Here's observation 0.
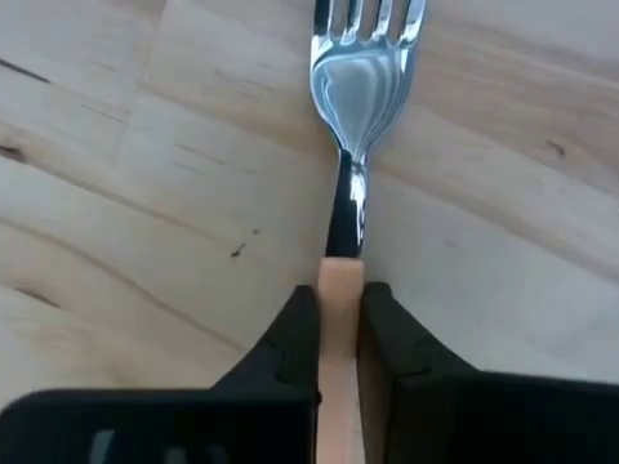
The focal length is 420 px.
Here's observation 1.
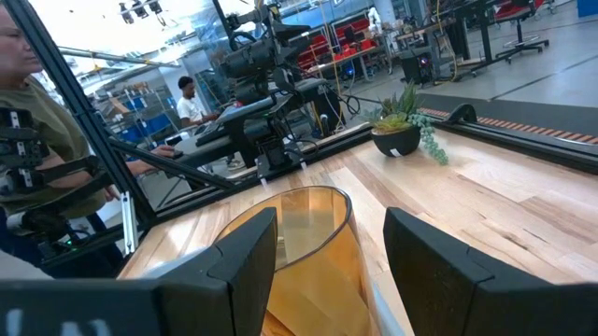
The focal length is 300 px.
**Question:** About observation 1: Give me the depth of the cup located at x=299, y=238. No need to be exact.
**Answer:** about 20 centimeters

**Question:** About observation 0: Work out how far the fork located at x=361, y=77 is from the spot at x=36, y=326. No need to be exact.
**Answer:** about 10 centimeters

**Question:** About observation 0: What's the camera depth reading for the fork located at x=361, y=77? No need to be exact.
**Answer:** about 9 centimeters

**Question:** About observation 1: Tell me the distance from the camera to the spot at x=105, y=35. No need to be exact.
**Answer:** about 398 centimeters

